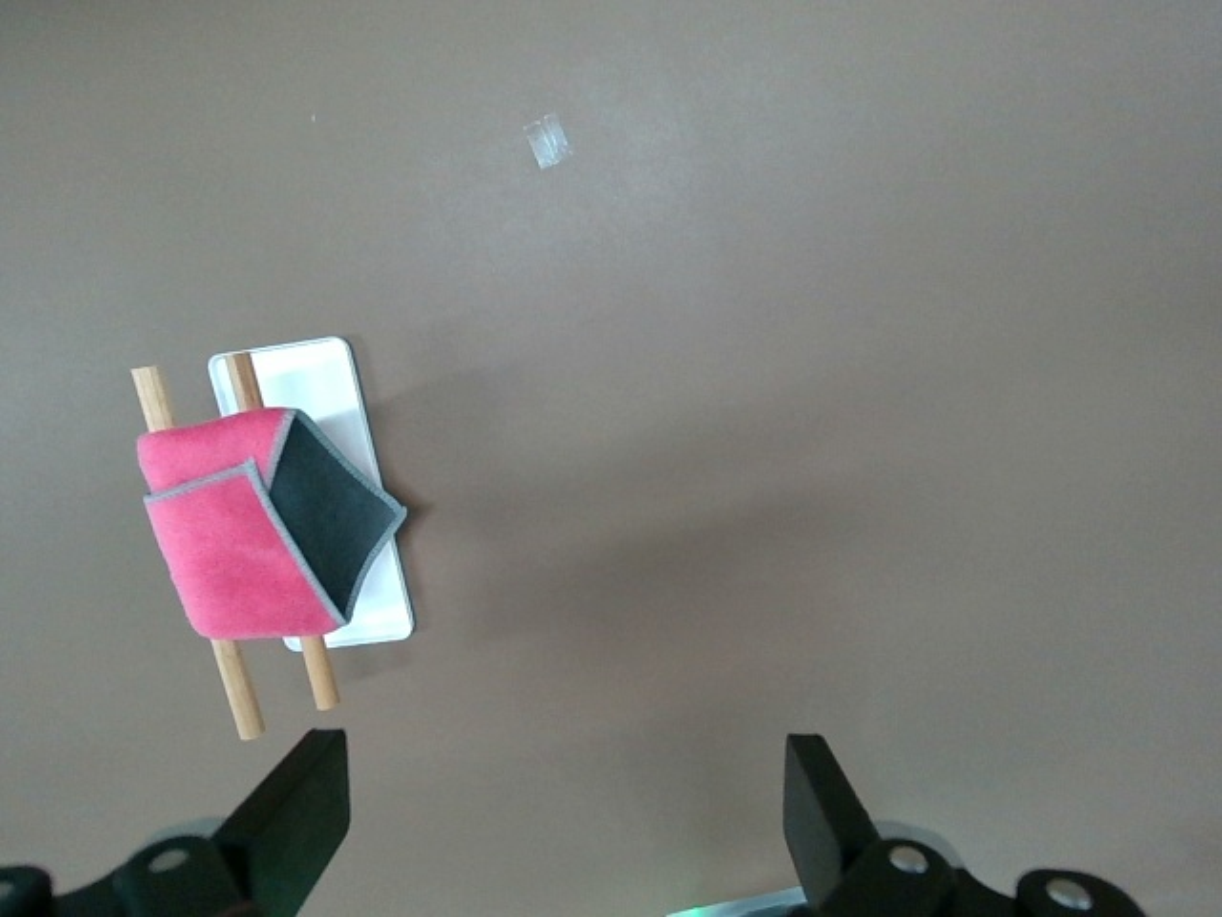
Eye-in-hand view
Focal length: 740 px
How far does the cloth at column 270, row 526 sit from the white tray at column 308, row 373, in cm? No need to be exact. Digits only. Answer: 14
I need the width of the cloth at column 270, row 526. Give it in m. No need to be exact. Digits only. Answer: 0.15
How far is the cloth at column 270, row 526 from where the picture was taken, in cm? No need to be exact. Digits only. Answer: 45
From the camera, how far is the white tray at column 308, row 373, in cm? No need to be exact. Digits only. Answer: 54
